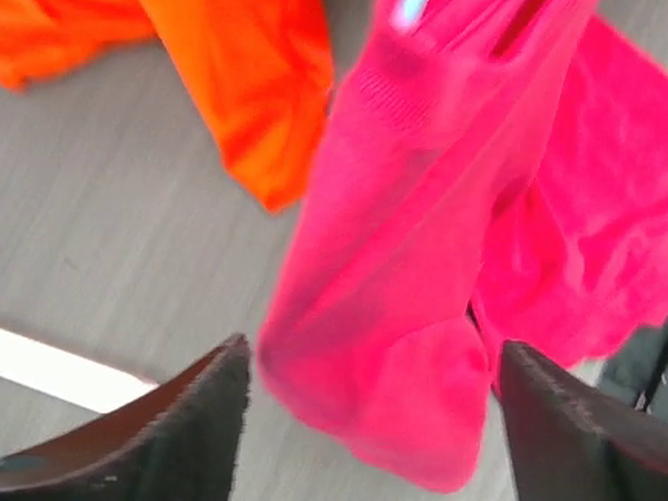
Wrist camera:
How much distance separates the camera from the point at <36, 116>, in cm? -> 49.8 centimetres.
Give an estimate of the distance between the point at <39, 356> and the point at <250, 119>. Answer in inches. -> That's roughly 8.7 inches.
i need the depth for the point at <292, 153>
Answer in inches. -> 16.7 inches.
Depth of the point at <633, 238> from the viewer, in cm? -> About 36.3 centimetres.
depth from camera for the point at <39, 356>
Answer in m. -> Roughly 0.437 metres.
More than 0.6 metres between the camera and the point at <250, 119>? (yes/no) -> no
